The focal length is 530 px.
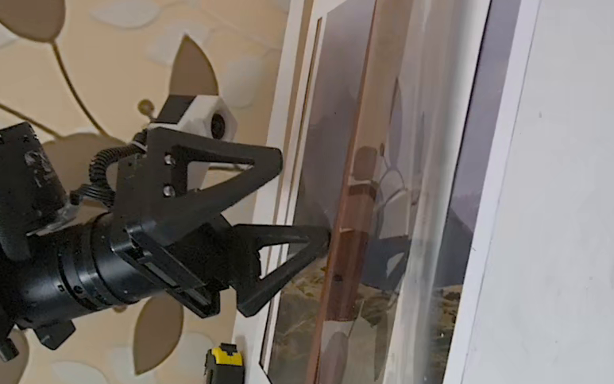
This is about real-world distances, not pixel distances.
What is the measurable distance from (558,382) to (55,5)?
2.144ft

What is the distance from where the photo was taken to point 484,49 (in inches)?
9.46

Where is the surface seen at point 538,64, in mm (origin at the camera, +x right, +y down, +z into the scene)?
(90, -46, 202)

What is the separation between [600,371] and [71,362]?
0.701 metres

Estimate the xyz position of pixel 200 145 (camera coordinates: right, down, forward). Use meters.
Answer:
(-0.058, -0.023, 0.329)

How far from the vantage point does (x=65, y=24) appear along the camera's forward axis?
2.176 feet

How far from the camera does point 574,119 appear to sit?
0.178 m

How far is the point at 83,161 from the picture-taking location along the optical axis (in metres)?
0.684

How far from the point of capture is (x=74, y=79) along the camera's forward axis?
67.2cm

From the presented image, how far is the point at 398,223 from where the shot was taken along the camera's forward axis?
28.9cm

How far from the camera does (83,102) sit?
0.677 m

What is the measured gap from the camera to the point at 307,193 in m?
0.456

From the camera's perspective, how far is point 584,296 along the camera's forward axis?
157mm

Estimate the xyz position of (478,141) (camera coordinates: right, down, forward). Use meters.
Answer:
(0.077, -0.020, 0.231)

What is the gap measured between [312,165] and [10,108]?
0.388 metres

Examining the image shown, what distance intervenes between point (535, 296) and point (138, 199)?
219 mm

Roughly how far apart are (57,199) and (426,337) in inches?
10.16

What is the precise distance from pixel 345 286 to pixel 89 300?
171 mm
